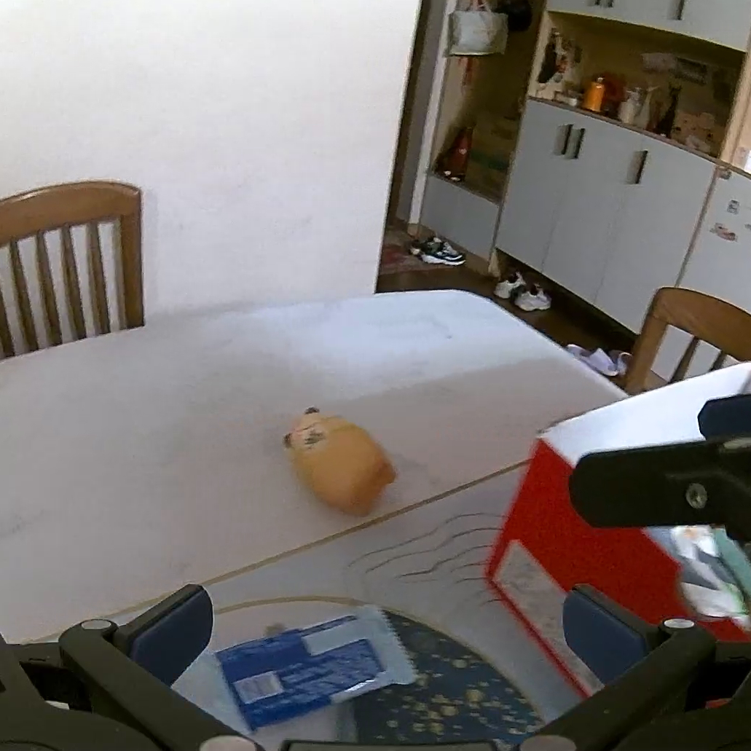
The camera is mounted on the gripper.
Would a gripper entering from the left border of the photo reach the red-and-white box located at x=584, y=550 sooner than one entering from the right border?
Answer: No.
The red-and-white box located at x=584, y=550 would vanish from the frame earliest under a pan in which direction, left or right?
Answer: Left.
